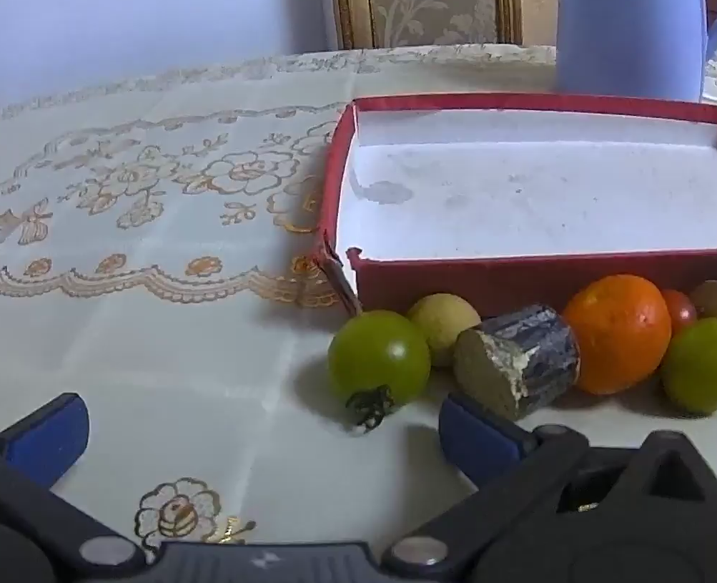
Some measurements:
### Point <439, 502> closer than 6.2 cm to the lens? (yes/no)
No

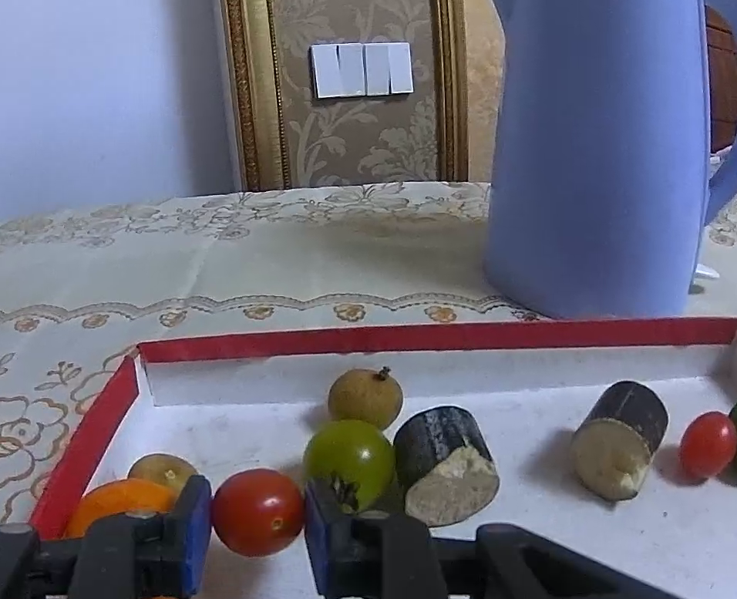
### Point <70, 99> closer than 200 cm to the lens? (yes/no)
Yes

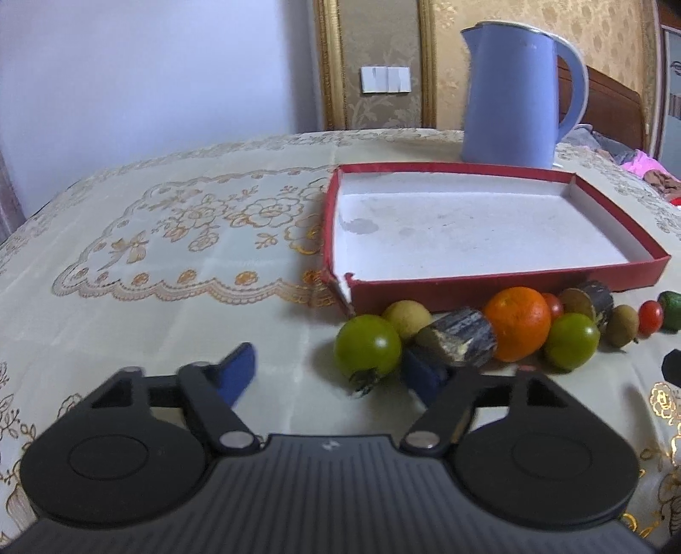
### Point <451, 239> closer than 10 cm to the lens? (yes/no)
No

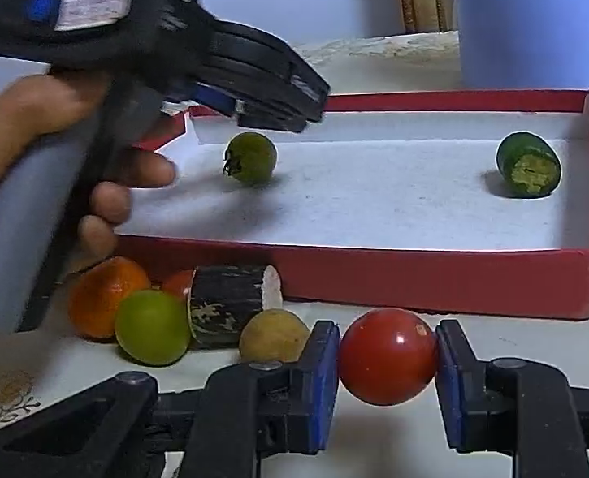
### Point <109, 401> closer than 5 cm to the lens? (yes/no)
No

